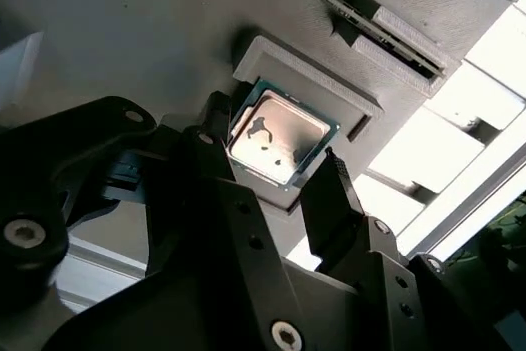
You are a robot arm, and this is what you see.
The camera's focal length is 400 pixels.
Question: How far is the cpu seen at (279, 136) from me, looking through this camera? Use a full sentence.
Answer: Measured from the camera, the cpu seen at (279, 136) is 6 inches away.

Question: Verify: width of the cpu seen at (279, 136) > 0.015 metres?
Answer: yep

